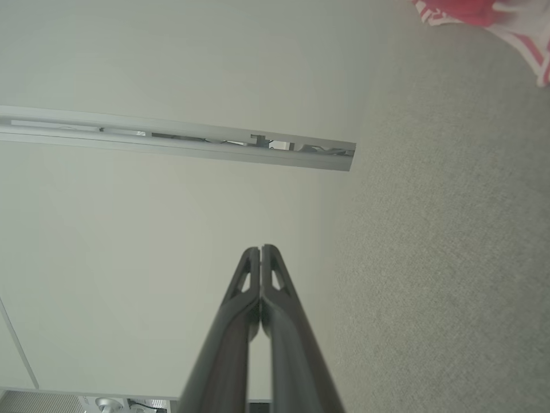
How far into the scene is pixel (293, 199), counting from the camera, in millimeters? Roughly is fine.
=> 728
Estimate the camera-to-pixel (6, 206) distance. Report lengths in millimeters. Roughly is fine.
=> 668
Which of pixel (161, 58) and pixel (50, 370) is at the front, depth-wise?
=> pixel (161, 58)
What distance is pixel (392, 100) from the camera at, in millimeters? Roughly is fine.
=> 292
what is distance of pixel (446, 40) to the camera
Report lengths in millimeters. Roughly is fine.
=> 217
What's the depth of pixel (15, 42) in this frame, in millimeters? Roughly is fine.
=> 558
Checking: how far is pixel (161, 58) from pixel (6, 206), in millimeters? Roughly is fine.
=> 545
